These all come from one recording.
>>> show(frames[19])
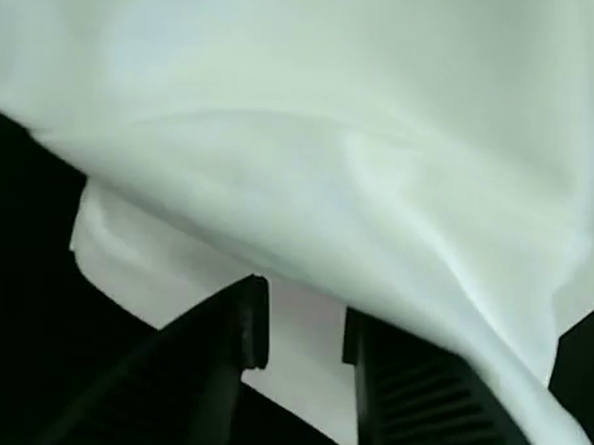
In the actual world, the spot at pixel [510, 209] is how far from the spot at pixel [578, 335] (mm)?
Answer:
39mm
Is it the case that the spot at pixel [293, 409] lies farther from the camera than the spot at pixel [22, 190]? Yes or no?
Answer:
yes
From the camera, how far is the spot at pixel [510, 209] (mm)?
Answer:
158mm
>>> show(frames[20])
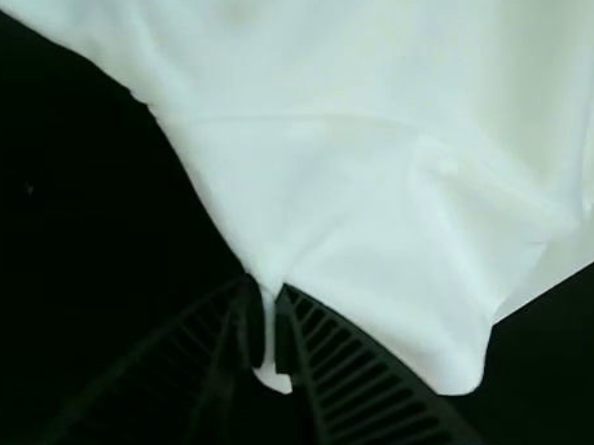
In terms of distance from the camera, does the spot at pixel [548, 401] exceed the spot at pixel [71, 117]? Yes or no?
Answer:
yes
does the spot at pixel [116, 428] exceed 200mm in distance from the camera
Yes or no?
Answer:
no
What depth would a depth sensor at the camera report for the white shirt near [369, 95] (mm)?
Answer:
162mm
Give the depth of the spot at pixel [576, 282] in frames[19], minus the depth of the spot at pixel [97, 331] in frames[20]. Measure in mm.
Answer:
-59mm
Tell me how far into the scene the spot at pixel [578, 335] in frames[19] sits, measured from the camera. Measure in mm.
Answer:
161mm
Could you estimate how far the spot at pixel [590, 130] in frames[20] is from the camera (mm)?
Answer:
170mm
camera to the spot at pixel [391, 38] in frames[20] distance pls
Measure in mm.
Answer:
157mm
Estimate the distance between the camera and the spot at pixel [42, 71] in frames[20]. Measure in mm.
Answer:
172mm
